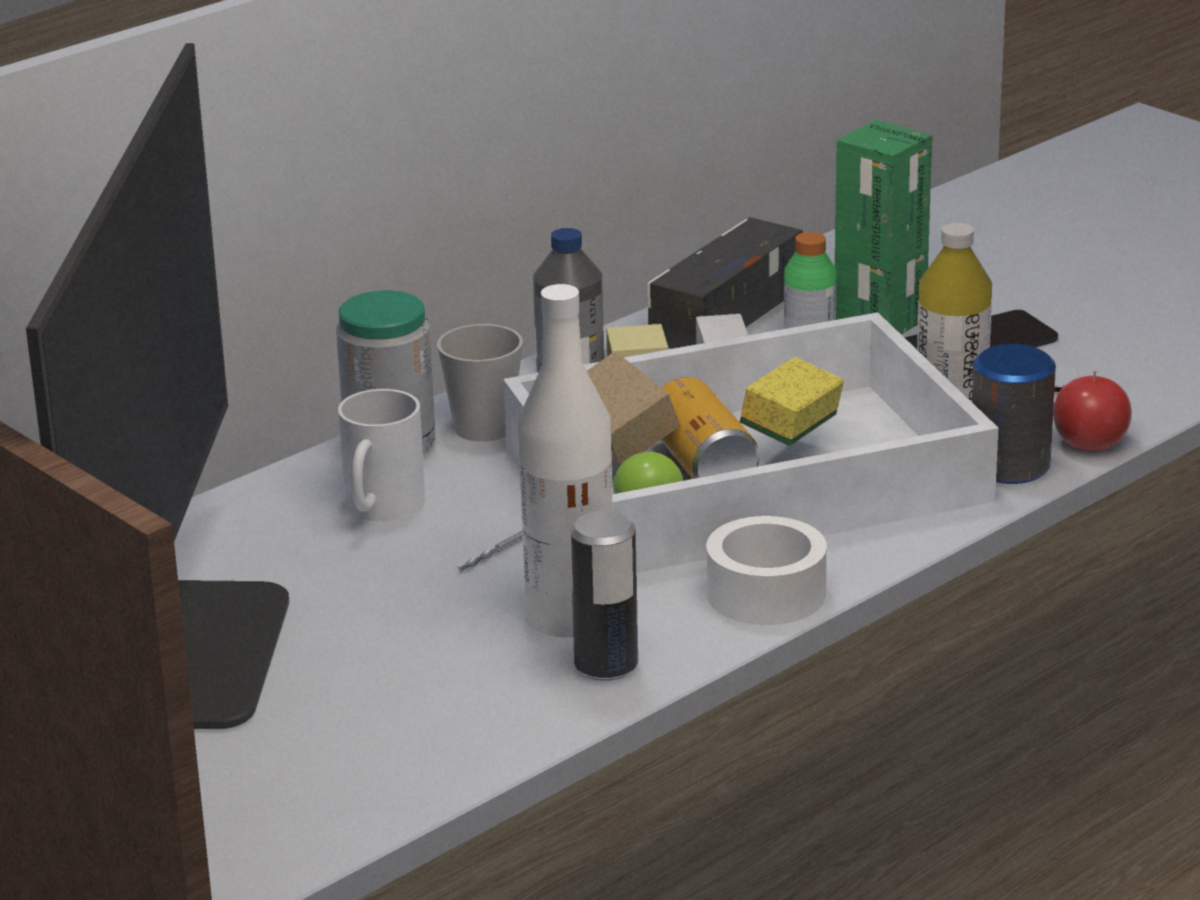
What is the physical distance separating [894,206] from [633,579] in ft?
2.191

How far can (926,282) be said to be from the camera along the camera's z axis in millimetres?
2728

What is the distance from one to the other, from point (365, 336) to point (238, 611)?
31.9cm

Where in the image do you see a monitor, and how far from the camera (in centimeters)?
(155, 376), 233.1 centimeters

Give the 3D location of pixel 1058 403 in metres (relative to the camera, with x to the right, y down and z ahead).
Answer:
(0.424, -0.043, 2.691)

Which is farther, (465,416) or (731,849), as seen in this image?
(731,849)

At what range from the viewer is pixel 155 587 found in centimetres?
191.5

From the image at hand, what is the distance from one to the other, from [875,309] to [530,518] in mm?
645

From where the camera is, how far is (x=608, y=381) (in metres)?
2.658

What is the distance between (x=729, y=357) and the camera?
2759 millimetres

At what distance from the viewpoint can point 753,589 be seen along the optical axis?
2.433m

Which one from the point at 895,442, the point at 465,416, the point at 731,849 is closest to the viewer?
the point at 895,442

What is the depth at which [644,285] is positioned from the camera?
10.915 ft

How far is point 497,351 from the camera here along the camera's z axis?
2.773 meters

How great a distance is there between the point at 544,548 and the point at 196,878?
19.32 inches

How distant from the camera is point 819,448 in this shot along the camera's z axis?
8.918ft

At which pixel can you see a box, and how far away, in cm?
(723, 280), 290.1 cm

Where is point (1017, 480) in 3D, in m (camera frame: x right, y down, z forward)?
(0.380, 0.028, 2.648)

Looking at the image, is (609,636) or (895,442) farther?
(895,442)
